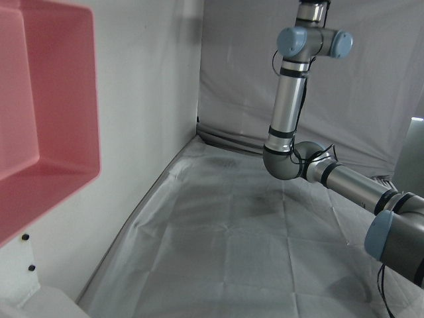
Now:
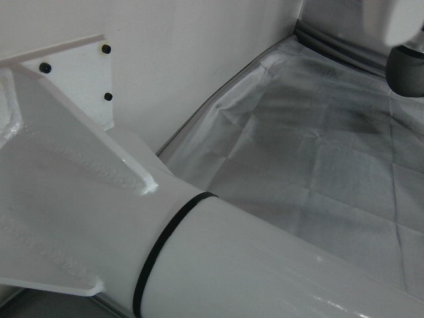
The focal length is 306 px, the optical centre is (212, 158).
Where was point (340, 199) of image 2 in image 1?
[249, 283]
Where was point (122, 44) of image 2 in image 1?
[39, 223]
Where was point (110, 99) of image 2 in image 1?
[33, 269]
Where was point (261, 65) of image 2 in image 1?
[170, 174]
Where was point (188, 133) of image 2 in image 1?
[112, 258]
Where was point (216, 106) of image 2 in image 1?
[135, 225]
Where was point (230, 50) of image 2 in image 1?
[138, 176]
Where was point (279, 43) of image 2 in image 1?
[184, 148]
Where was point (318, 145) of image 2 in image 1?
[227, 237]
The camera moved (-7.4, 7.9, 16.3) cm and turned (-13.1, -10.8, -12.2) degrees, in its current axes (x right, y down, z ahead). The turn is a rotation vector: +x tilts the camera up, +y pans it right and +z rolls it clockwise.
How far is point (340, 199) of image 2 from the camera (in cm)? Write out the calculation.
Same point in image 1: (249, 283)
Lens distortion: small
Corrected for the turn = (249, 283) rotated by (13.1, 10.8, 12.2) degrees = (285, 221)
Parallax in x = 285 - 340 = -55 px
Pixels from centre = 285 - 212 = 73 px
Depth = (focal length * move right - pixels from centre * move ahead) / parallax = (306 * (-7.4) - 73 * 16.3) / (-55) = (-2264.4 - 1189.9) / (-55) = -3454.3 / (-55) = 62.8 cm
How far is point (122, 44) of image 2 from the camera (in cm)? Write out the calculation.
Same point in image 1: (39, 223)
Lens distortion: small
Corrected for the turn = (39, 223) rotated by (13.1, 10.8, 12.2) degrees = (108, 121)
Parallax in y = 121 - 44 = 77 px
Pixels from centre = 121 - 158 = -37 px
Depth = (focal length * move down - pixels from centre * move ahead) / parallax = (306 * 7.9 - (-37) * 16.3) / 77 = (2417.4 - (-603.1)) / 77 = 3020.5 / 77 = 39.2 cm
